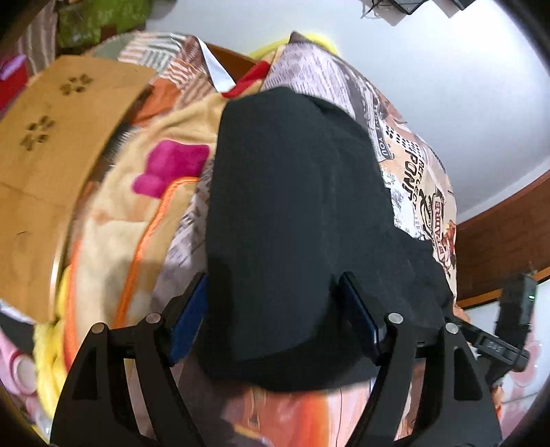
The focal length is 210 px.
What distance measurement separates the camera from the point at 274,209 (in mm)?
133

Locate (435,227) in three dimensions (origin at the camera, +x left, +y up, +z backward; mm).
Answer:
(-454, -17, -478)

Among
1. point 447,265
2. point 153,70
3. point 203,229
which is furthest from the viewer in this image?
point 447,265

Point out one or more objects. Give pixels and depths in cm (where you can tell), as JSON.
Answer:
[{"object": "cardboard box", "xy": [52, 148]}, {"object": "newsprint-pattern bedspread", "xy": [409, 162], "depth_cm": 41.7}, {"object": "black garment", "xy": [296, 220], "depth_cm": 13.4}, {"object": "beige blanket", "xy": [138, 213], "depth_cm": 19.6}]

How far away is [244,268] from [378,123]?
0.458 meters

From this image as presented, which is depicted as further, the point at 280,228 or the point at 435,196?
the point at 435,196

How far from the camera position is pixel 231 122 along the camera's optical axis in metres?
0.168

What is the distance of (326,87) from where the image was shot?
0.291 meters

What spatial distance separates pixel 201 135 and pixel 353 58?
3.575ft

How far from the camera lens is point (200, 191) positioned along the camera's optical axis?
0.220 metres

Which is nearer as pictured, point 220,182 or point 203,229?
point 220,182

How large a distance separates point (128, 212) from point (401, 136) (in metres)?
0.579

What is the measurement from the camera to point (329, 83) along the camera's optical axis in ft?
0.972

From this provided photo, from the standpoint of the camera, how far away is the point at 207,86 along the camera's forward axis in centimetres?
48.5

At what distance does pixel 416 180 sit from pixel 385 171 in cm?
12.9

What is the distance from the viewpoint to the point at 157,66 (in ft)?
1.291

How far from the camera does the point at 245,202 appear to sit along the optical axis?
0.139 meters

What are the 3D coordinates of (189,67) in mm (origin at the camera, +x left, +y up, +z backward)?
(245, 440, -445)
